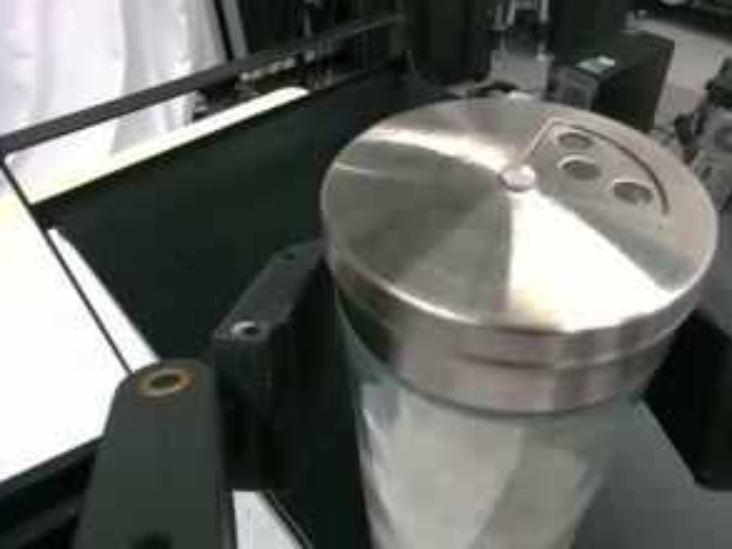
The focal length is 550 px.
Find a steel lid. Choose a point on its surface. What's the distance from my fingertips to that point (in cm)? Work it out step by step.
Where the fingertips would meet: at (467, 280), depth ≈ 11.2 cm
Steel lid: at (518, 220), depth ≈ 5.5 cm
Ahead = object depth - fingertip depth = 5.5 - 11.2 = -5.7 cm
Right of the fingertips ≈ 0.1 cm
Down from the fingertips ≈ -0.9 cm
Total distance = sqrt(ahead^2 + right^2 + down^2) = sqrt((-5.7)^2 + 0.1^2 + (-0.9)^2) = 5.8 cm
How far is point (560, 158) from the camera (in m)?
0.06
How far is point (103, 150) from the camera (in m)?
1.53
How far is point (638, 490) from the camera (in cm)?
14.0
